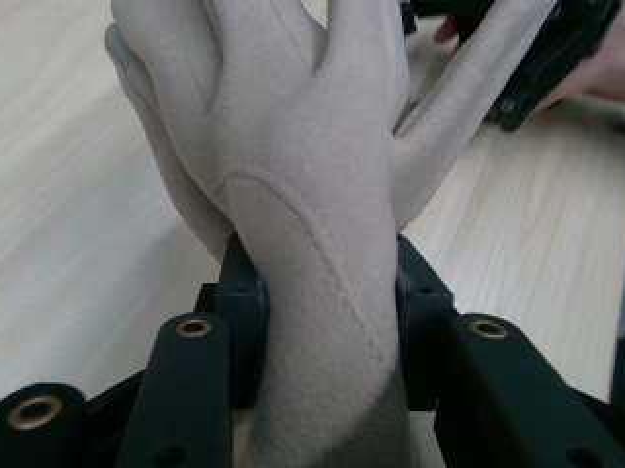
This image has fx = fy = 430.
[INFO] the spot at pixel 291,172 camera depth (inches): 3.2
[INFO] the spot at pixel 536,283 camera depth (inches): 10.2
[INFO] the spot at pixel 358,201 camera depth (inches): 3.3
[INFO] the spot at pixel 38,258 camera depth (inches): 7.3
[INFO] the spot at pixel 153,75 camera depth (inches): 3.9
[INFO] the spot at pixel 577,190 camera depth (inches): 12.0
